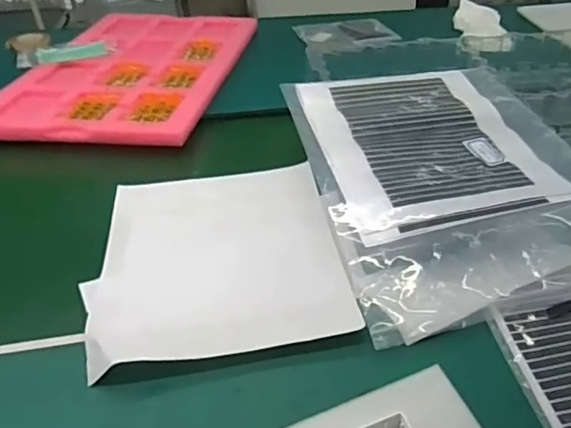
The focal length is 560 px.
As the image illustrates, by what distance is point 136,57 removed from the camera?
0.979 meters

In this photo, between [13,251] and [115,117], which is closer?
[115,117]

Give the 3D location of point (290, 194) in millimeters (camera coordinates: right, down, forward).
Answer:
(8, -22, 644)

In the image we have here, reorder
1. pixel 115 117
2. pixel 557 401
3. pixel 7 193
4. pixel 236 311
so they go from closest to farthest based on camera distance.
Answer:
pixel 557 401, pixel 236 311, pixel 115 117, pixel 7 193

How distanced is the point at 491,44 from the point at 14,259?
81.7 cm

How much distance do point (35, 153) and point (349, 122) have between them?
0.453m

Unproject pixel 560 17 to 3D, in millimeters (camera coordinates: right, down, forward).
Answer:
(586, -421, 1128)

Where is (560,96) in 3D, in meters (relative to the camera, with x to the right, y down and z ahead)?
(0.368, -0.158, 0.705)

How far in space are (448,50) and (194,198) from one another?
489 mm

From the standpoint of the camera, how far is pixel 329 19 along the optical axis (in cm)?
117.4

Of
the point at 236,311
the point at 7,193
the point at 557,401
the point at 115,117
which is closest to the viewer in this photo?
the point at 557,401

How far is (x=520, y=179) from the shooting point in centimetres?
55.1

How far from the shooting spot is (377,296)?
0.472m

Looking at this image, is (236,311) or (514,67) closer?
(236,311)

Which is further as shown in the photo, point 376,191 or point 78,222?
point 78,222

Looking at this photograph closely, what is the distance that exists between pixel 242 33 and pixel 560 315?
2.614 ft

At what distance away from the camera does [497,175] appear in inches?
21.96

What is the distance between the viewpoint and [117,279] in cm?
56.1

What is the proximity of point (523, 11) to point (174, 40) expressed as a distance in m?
0.753

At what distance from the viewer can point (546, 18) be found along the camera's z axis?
1.152m

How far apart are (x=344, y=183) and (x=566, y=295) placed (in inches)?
9.36

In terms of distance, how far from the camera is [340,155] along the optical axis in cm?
59.8

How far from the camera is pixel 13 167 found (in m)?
0.854
